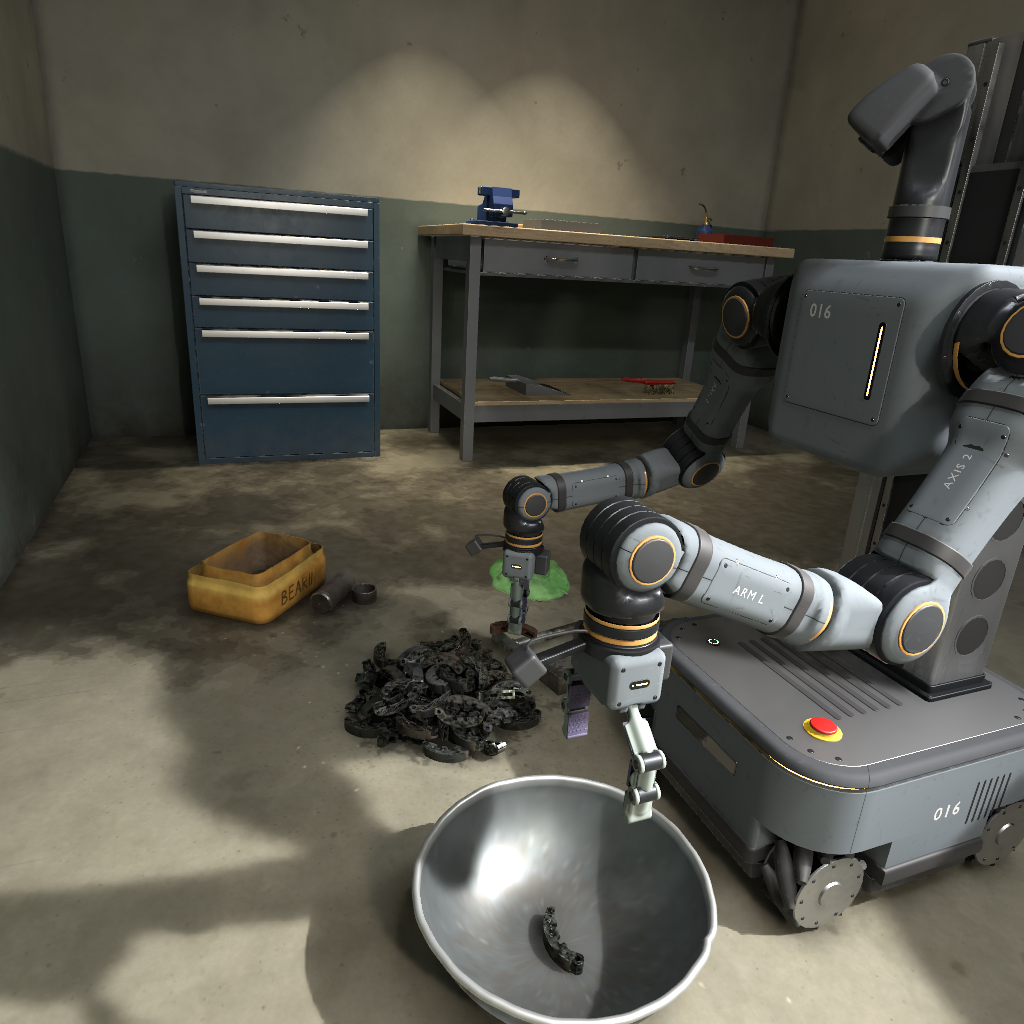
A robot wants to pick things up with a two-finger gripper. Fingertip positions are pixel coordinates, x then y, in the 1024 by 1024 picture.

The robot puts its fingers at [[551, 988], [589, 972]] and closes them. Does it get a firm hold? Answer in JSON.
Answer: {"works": false, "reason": "slips"}

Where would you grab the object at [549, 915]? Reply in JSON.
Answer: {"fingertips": [[543, 964], [565, 934]]}

